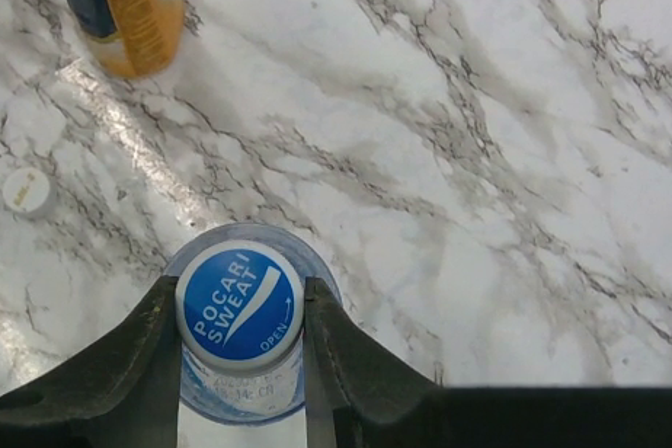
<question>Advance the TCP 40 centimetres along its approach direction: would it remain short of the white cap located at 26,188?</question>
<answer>No.</answer>
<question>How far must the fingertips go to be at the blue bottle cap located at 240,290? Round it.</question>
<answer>I'd put it at 2 centimetres.</answer>
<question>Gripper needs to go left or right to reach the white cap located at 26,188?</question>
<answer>Left, that's it.</answer>
